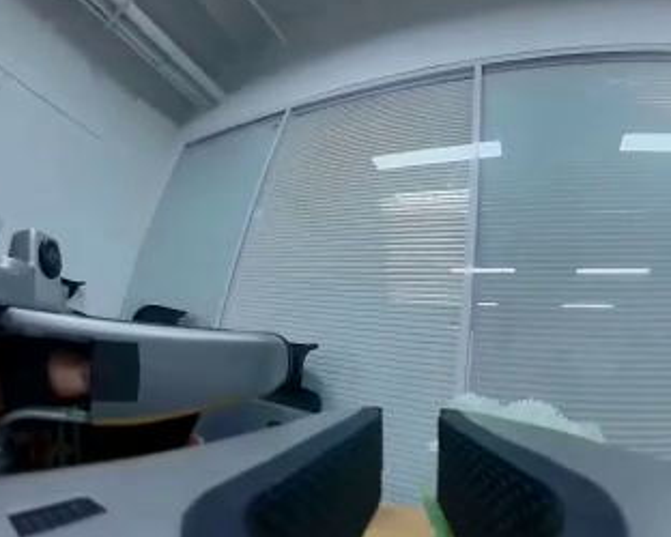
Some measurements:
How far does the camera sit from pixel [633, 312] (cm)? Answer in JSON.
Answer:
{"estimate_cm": 62.7}
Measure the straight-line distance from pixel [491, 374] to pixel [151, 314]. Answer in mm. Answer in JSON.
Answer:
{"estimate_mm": 1495}
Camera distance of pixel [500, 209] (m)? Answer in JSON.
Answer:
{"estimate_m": 0.935}
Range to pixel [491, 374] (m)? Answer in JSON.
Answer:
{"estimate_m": 0.804}
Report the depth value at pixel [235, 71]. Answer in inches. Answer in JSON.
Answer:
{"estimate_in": 94.8}
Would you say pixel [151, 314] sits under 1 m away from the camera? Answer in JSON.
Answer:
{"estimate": false}
